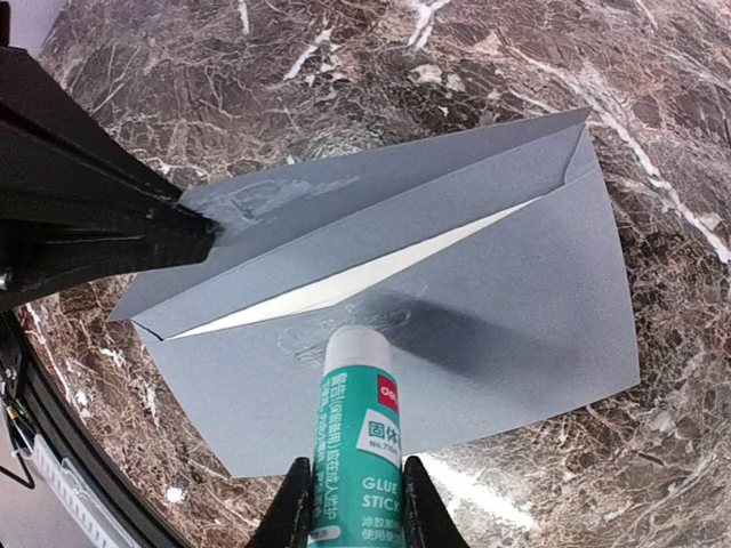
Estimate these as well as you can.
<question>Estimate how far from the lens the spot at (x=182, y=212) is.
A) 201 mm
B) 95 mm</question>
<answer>B</answer>
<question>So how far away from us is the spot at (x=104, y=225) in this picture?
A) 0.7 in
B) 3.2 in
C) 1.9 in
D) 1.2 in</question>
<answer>B</answer>
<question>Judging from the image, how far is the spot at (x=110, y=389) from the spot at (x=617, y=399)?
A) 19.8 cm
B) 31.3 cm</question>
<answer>B</answer>
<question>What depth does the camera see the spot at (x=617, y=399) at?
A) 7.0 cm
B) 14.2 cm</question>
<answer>B</answer>
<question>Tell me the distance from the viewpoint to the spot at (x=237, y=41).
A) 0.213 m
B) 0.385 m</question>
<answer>A</answer>
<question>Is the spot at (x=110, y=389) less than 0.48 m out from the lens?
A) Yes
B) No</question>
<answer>A</answer>
